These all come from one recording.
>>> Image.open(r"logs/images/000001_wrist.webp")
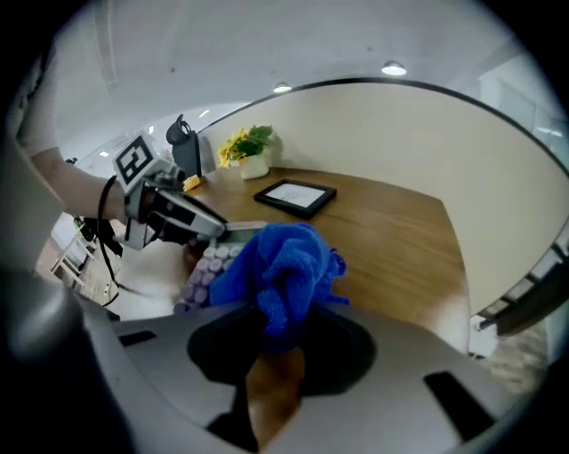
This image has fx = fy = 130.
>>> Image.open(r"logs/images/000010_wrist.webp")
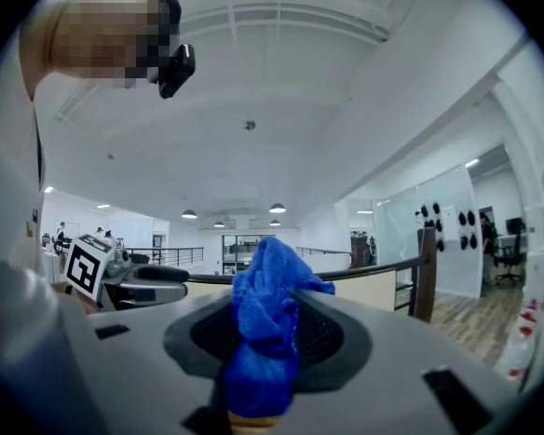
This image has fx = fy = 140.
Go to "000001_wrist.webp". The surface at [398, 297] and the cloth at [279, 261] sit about 5.4 inches from each other.
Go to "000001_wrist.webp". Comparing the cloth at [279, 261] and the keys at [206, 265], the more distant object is the keys.
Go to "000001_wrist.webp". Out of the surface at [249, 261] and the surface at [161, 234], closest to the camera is the surface at [249, 261].
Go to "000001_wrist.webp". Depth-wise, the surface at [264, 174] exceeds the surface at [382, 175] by 6.0 inches.
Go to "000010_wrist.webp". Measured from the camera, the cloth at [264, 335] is 2.9 inches away.
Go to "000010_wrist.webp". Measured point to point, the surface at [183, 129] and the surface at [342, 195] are 136.2 inches apart.
